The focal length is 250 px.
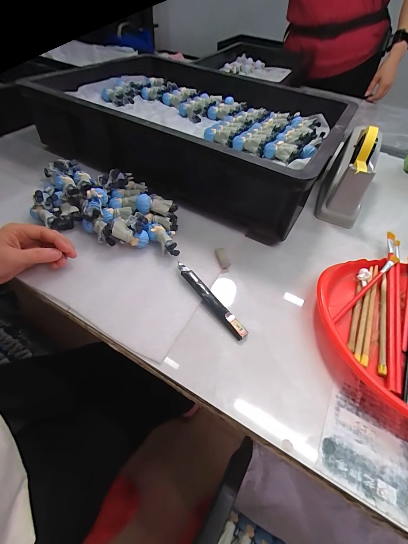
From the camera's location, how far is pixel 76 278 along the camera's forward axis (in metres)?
0.351

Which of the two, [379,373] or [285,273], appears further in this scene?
[285,273]

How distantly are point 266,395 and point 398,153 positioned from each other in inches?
30.54

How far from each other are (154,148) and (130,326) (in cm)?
30.3

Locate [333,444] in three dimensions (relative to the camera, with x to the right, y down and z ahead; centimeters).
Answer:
(12.6, 16.9, 24.7)

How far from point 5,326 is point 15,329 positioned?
0.044 metres

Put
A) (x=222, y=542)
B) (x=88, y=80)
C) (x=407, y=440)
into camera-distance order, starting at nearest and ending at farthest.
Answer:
(x=407, y=440), (x=222, y=542), (x=88, y=80)

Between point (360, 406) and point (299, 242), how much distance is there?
0.813ft

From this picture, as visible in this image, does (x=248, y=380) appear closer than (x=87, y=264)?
Yes

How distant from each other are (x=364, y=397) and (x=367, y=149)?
401mm

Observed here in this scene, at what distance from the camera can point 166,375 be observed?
0.278m

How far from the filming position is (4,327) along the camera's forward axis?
1013 millimetres

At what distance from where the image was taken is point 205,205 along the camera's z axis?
457mm

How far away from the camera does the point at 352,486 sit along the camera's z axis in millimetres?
227

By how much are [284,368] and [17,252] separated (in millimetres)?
347

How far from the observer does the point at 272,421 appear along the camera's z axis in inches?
10.03

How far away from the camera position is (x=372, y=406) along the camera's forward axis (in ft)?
0.888

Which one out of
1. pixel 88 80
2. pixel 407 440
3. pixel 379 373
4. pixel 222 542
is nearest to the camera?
pixel 407 440

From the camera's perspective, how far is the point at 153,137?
15.99 inches

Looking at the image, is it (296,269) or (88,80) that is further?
(88,80)

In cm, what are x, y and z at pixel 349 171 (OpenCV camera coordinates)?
(23.5, -16.3, 41.0)

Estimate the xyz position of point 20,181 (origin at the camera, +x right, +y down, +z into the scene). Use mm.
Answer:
(-355, -176, 489)

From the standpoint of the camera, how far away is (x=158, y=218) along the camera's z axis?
1.318 ft
